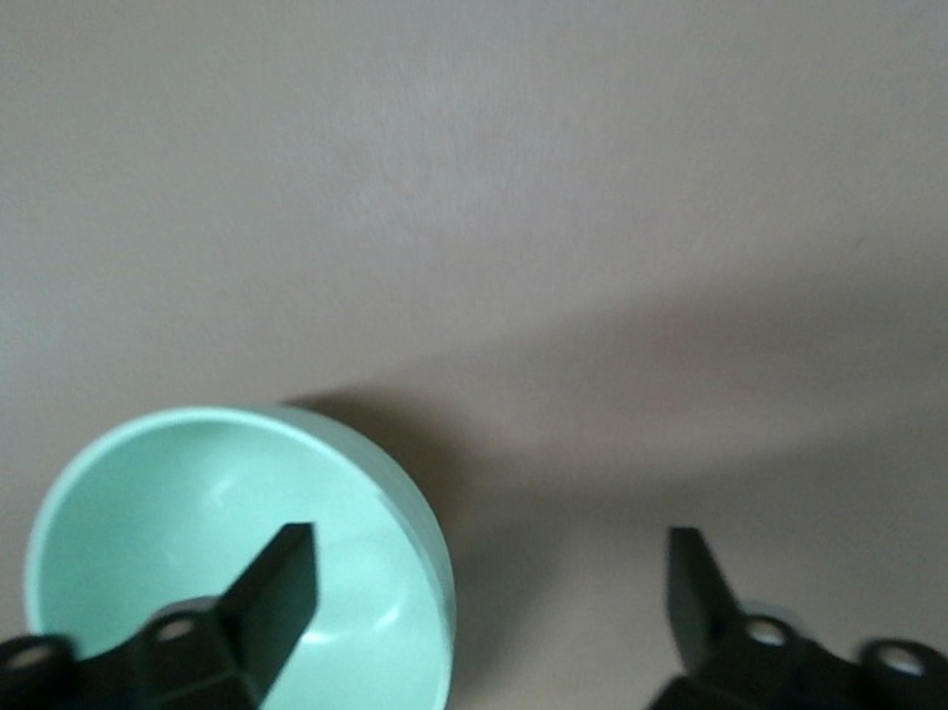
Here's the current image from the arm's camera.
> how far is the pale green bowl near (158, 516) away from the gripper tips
Around 0.13 meters.
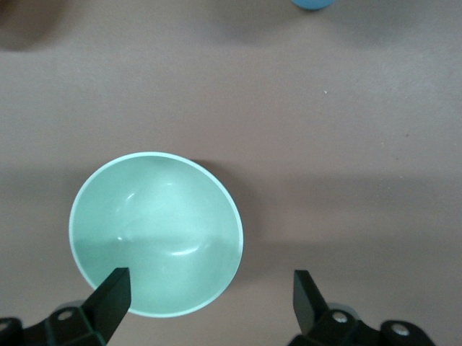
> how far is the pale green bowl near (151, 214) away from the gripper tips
Around 0.12 meters.
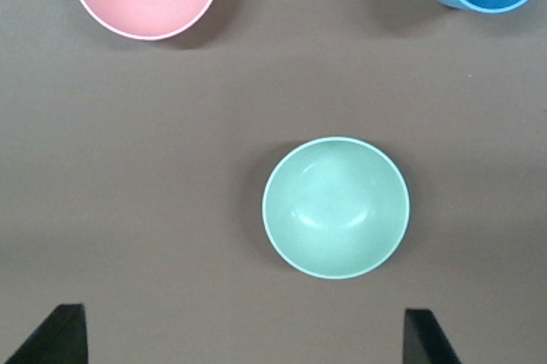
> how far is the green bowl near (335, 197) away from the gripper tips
Around 0.39 meters.
